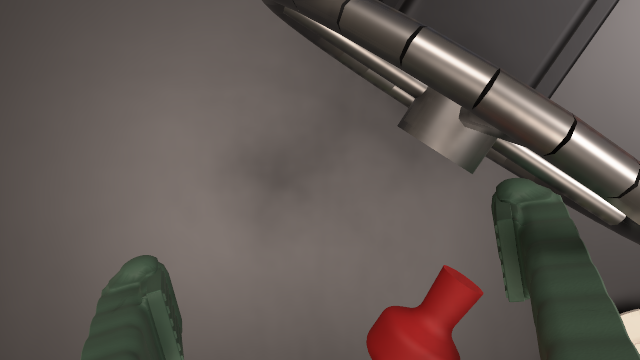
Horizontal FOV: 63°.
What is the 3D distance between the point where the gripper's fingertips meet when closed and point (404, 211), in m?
0.12

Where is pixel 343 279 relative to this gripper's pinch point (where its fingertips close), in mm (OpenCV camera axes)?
(10, 31, 118)

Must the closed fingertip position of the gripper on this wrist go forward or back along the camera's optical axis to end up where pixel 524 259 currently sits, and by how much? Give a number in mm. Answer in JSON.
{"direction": "back", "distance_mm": 54}

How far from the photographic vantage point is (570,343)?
0.358 ft

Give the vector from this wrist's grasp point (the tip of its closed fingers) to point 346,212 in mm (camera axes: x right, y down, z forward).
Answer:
(12, -14, 109)

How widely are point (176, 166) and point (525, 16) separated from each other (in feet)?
0.72

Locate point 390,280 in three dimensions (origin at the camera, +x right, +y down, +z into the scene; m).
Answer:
(0.047, 0.068, 0.349)

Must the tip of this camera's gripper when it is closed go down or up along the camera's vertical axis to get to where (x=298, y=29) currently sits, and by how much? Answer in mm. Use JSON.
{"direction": "up", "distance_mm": 106}

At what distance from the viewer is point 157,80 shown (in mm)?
325

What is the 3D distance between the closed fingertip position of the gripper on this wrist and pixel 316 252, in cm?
11.5

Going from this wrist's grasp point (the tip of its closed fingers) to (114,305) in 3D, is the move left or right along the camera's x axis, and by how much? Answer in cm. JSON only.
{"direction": "left", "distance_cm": 8.2}

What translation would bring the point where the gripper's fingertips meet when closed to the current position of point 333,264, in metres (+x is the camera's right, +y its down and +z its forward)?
(0.003, 0.021, 0.116)

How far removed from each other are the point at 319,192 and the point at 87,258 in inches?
6.38

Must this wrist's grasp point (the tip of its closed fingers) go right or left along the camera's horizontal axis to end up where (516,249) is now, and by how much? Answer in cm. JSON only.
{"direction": "right", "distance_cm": 6.5}

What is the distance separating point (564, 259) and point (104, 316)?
152 mm

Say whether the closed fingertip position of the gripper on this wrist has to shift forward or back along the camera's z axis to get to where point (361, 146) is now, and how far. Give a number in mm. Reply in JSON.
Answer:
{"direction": "forward", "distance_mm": 101}

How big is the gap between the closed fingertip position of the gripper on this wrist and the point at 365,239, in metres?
0.12

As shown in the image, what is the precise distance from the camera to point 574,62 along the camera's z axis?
1.016 ft

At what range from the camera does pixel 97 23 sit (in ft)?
1.04

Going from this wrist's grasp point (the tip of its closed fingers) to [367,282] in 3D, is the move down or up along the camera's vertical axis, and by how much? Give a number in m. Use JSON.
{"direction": "down", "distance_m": 0.033}
